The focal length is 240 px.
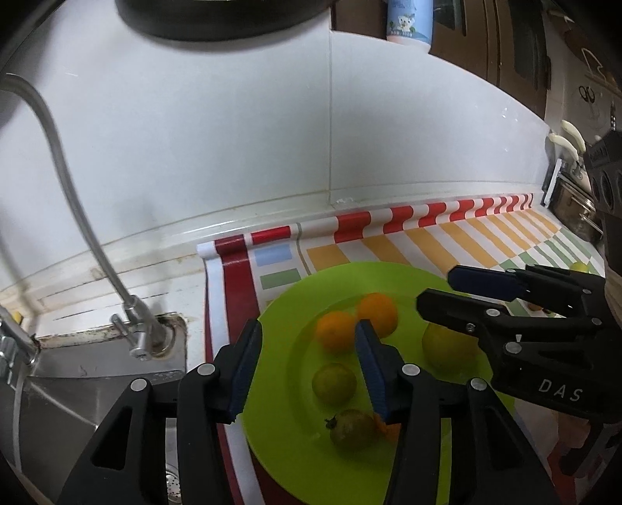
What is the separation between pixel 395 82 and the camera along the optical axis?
0.20 metres

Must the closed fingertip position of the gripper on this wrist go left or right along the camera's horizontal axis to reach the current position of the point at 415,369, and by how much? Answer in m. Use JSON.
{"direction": "right", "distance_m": 0.040}

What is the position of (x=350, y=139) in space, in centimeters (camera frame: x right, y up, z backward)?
(4.6, 13.7, -23.5)

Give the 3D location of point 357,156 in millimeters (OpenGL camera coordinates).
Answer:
(56, 124, -250)

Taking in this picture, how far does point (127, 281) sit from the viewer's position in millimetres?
232

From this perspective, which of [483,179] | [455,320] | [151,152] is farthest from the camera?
[483,179]

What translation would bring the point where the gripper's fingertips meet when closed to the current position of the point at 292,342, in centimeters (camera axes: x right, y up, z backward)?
(-1.2, -2.6, -4.8)

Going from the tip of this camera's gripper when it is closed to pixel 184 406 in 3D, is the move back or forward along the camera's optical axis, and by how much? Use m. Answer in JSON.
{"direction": "back", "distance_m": 0.074}

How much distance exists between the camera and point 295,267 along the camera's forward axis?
0.867 feet

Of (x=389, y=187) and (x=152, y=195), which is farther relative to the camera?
(x=389, y=187)

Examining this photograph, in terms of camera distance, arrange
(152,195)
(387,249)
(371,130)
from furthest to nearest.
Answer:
(387,249) → (371,130) → (152,195)

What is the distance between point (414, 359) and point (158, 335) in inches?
9.22

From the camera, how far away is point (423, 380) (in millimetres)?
69

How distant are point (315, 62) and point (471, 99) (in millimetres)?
246

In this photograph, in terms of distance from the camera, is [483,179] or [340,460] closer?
[340,460]

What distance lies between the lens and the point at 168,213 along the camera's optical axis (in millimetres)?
223

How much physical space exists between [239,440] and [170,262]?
0.665 feet

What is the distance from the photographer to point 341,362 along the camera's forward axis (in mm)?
171

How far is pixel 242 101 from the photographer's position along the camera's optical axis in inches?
6.98

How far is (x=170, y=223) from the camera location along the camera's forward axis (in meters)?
0.23

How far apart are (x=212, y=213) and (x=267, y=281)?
3.80 inches

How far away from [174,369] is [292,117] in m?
0.27

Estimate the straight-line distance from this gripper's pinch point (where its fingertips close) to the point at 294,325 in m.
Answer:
0.06

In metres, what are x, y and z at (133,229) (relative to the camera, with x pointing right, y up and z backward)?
(-0.197, 0.039, -0.216)

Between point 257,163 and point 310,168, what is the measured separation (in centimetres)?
5.7

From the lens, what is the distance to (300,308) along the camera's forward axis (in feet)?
0.65

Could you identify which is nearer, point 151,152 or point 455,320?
point 455,320
